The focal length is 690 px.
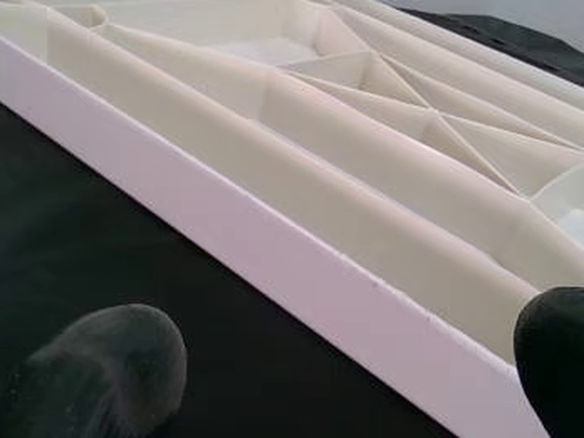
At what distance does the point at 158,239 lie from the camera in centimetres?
29.3

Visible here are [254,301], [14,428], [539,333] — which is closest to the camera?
[14,428]

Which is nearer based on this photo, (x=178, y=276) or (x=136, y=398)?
(x=136, y=398)

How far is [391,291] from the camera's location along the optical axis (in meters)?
0.224

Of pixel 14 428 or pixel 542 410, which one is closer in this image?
pixel 14 428

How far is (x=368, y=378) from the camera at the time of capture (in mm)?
246

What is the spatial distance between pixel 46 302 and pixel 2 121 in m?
0.145

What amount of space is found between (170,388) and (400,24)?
1.613 feet

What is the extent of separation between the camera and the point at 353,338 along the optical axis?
0.795 ft

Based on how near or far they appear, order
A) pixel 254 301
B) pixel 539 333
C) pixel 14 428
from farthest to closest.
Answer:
pixel 254 301 > pixel 539 333 > pixel 14 428

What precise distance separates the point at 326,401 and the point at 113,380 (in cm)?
16.9

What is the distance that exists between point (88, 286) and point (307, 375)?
9.1 cm

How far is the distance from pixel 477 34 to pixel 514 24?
3.57 inches

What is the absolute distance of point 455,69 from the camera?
18.43 inches

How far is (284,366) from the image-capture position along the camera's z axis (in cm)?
24.3

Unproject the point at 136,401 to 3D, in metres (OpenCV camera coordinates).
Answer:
(-0.019, 0.022, 0.079)

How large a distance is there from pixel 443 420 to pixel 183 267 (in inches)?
4.72

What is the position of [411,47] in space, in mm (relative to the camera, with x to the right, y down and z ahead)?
(86, -122, 497)

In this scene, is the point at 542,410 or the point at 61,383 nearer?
the point at 61,383

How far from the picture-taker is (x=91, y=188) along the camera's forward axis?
0.316 m

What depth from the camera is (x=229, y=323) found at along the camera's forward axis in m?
0.257

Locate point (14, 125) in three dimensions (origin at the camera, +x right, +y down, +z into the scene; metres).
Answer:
(-0.143, -0.048, 0.353)

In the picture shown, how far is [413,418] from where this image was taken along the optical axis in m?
0.233
